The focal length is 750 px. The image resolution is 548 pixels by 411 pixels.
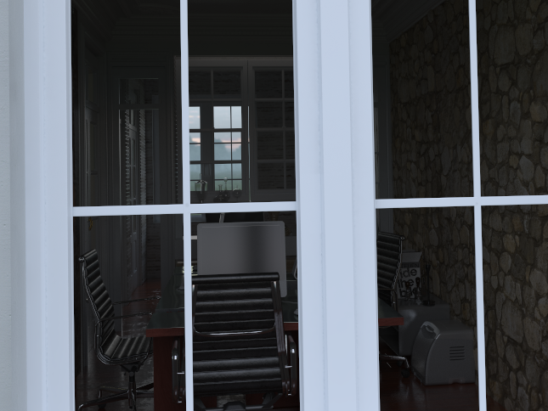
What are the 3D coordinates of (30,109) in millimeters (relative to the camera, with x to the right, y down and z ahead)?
(-568, -227, 1782)

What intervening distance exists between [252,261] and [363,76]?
8.02ft

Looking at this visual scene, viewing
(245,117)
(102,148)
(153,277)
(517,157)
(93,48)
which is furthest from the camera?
(153,277)

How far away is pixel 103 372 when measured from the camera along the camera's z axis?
5.91m

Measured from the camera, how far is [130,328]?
24.8ft

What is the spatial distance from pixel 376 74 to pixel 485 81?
2.77m

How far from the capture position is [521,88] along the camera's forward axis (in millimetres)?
4221

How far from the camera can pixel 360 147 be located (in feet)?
6.09

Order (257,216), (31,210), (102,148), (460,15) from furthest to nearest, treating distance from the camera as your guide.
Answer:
(102,148), (257,216), (460,15), (31,210)

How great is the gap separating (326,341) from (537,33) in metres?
2.79

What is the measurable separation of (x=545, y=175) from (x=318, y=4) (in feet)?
8.34

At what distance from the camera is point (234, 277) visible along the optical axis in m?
3.52

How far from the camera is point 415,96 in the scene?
658 centimetres

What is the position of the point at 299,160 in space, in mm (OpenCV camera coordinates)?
(63, -110, 1847)

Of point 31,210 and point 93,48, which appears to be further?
point 93,48

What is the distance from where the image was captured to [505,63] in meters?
4.47

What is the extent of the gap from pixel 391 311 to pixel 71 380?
2.48 m

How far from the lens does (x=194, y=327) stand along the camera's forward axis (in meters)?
3.59

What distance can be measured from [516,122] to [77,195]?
3328 mm

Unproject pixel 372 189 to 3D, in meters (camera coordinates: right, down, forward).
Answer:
(0.25, -0.04, 1.86)

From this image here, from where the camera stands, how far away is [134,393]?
15.7 ft

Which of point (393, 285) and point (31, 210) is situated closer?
point (31, 210)

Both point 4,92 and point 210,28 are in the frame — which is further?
point 210,28
